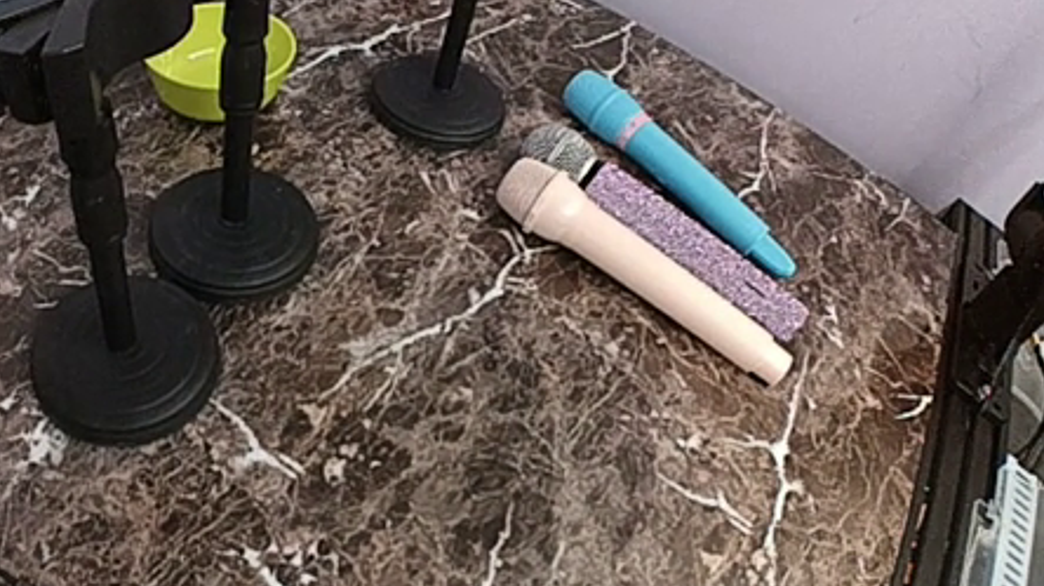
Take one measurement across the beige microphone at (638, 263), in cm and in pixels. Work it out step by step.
Physical size ≈ 23.4 cm
Endpoints: (505, 175), (791, 366)
Size in the image = √((791 - 505)² + (366 - 175)²) = 344 px
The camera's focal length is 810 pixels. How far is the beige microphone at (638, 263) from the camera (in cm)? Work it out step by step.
Depth = focal length · physical size / size in the image = 810 · 23.4 / 344 = 55.1 cm
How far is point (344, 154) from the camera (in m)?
0.57
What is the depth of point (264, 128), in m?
0.57
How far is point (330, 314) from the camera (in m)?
0.49
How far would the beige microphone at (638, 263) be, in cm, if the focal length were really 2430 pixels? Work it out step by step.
Depth = focal length · physical size / size in the image = 2430 · 23.4 / 344 = 165.3 cm
